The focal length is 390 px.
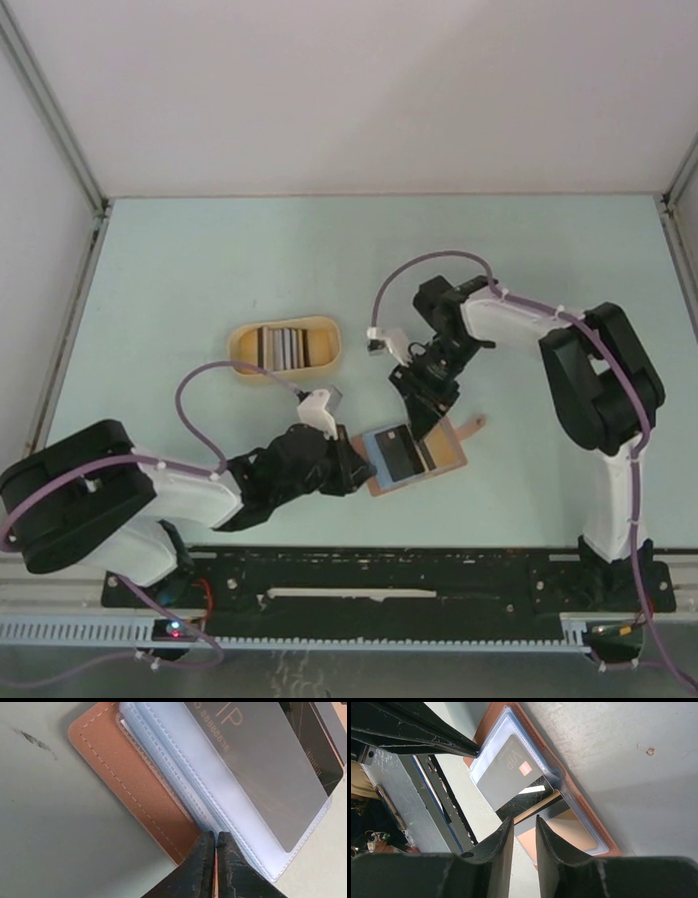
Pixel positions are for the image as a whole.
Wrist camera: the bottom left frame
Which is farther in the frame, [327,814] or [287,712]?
[327,814]

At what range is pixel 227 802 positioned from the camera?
142 millimetres

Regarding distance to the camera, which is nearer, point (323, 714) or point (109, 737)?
point (109, 737)

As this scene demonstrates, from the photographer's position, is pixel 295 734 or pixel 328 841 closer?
pixel 295 734

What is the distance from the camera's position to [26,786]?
12.3cm

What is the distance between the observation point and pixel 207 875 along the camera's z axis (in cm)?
10.2

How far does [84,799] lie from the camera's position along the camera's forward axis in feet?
0.431

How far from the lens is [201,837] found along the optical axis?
0.135 m

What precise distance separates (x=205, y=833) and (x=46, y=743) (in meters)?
0.062

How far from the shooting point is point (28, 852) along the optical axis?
124 mm

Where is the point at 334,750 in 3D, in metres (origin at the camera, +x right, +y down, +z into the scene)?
(0.079, -0.024, 0.181)

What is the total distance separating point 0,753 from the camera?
0.119 meters

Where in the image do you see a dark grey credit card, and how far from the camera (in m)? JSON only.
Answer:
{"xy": [259, 749], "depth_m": 0.152}

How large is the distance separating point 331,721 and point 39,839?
0.454 ft

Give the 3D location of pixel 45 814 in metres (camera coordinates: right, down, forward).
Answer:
(-0.039, 0.004, 0.126)

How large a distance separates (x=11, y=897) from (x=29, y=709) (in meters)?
0.057

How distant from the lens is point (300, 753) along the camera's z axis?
0.165 meters

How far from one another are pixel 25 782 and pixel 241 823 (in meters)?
0.076
